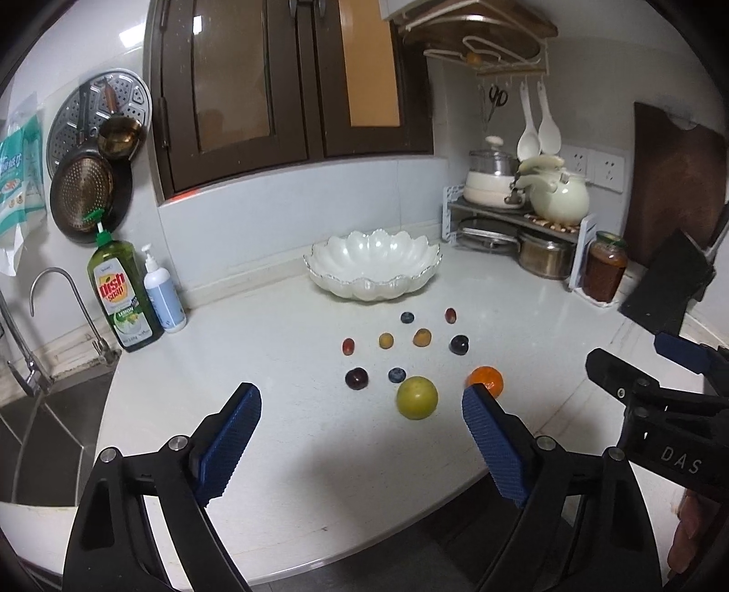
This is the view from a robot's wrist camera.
If a cloth were dragged sideways across the view toward the right, which would be the final one it met, the yellow-green fruit @ 416,393 or the green dish soap bottle @ 135,325?
Options: the green dish soap bottle | the yellow-green fruit
the yellow-green fruit
If you read the photo like a line of English text, does the green dish soap bottle @ 135,325 come before or after the middle?
Options: after | before
before
